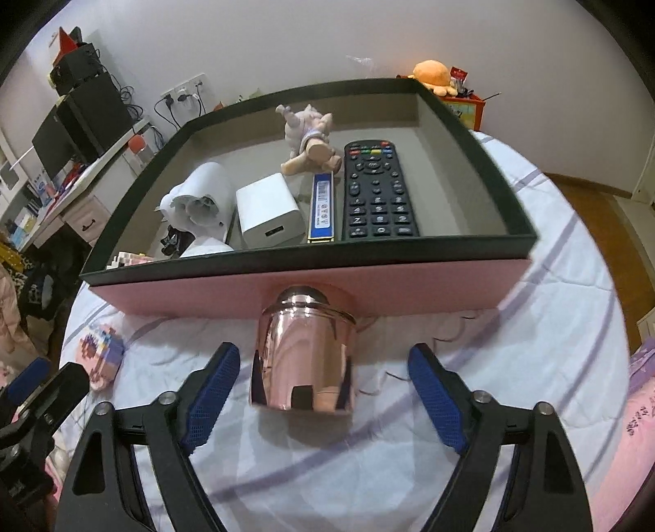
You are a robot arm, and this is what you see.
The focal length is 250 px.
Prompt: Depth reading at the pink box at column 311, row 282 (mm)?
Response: From the lens, the pink box at column 311, row 282 is about 105 mm away.

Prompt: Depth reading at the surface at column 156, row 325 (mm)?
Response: From the lens, the surface at column 156, row 325 is about 156 mm away.

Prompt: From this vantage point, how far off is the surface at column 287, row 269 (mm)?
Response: The depth of the surface at column 287, row 269 is 99 mm.

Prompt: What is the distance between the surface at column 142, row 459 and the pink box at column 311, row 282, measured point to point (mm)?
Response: As the crow flies, the surface at column 142, row 459 to the pink box at column 311, row 282 is 164 mm.

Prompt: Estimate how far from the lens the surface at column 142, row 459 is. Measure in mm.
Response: The surface at column 142, row 459 lies at roughly 102 mm from the camera.

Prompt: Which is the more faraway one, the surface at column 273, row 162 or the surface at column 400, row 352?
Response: Of the surface at column 273, row 162 and the surface at column 400, row 352, the more distant from the viewpoint is the surface at column 273, row 162.

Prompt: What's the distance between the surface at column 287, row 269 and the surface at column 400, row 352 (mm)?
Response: The surface at column 287, row 269 and the surface at column 400, row 352 sit about 70 mm from each other.

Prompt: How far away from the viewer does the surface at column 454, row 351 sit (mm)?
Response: From where the picture was taken, the surface at column 454, row 351 is about 113 mm away.

